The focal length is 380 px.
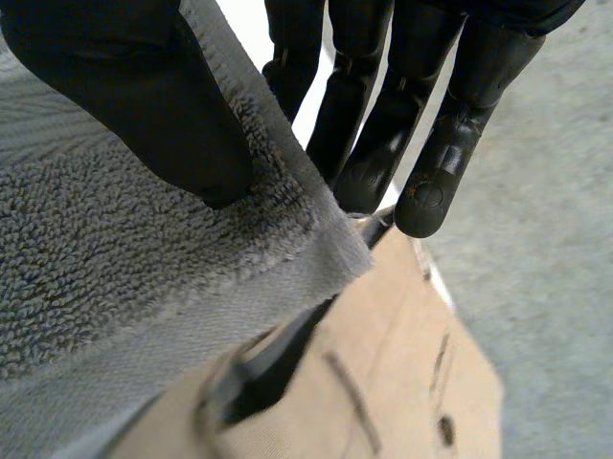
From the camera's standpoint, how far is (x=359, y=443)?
13.9cm

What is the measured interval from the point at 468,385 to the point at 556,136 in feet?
1.119

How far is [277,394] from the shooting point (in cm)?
14.5

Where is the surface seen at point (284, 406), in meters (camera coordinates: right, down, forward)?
(-0.006, 0.057, 0.118)

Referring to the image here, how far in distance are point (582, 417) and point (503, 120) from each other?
1.416 feet

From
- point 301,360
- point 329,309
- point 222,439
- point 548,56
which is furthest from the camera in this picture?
point 548,56

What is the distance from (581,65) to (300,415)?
48.8 centimetres

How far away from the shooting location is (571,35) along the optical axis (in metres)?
0.409

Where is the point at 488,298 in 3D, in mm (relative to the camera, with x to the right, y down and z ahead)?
(263, 103, 534)

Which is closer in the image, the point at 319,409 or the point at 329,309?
the point at 319,409

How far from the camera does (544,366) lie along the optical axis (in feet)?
1.733

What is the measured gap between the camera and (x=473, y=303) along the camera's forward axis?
0.545m

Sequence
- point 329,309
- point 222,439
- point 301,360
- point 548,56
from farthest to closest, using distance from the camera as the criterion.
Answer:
point 548,56
point 329,309
point 301,360
point 222,439

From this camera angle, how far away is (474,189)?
0.500 metres

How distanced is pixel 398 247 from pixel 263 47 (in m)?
0.250

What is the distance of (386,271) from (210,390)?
108 millimetres

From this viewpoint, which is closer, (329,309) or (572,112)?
(329,309)

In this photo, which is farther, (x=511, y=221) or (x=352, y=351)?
(x=511, y=221)

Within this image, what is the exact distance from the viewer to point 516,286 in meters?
0.513

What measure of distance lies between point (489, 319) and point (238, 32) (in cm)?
49.6

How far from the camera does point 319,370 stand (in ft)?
0.444

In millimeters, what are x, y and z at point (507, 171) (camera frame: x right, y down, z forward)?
(259, -70, 476)

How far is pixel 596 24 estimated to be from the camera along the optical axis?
0.398 m
